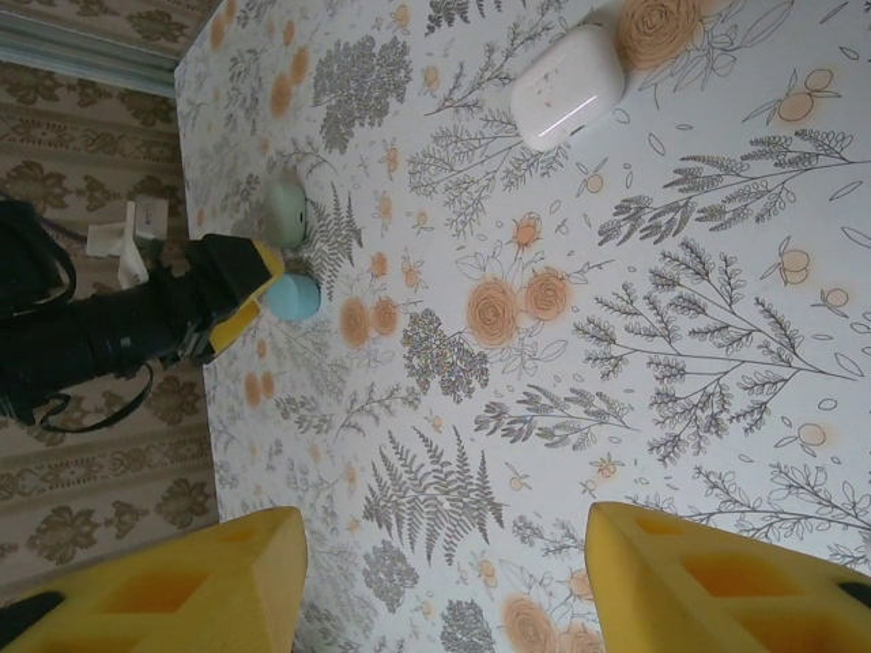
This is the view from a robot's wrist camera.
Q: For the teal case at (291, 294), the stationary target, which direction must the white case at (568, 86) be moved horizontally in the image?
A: left
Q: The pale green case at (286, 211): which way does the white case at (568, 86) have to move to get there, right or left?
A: left
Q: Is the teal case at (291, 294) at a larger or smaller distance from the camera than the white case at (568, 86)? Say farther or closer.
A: farther
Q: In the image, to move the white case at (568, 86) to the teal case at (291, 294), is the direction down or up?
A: down
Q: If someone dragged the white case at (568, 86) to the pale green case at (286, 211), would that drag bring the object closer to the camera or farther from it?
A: farther
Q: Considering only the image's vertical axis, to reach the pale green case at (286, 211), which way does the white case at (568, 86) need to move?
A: down
